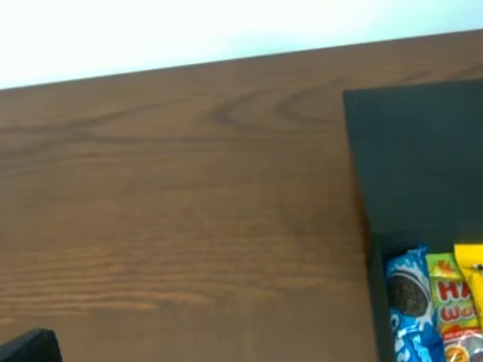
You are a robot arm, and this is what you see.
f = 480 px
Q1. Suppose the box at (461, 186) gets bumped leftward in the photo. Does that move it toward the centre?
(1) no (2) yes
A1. 2

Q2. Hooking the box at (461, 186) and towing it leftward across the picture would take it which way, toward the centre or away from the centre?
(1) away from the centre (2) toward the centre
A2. 2

